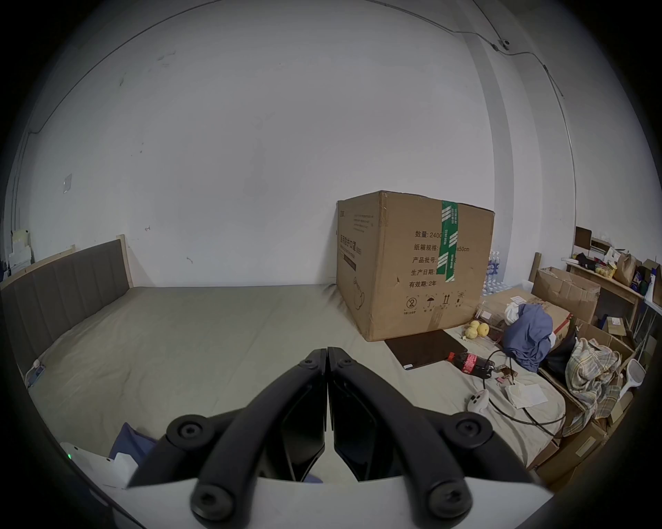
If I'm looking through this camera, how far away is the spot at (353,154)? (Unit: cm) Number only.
104.5
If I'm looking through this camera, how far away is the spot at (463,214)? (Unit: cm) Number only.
58.1
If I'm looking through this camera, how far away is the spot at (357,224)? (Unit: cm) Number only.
75.5
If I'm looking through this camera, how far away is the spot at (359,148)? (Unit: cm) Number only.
103.9
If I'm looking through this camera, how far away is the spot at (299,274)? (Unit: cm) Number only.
118.2
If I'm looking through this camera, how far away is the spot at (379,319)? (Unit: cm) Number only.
63.2
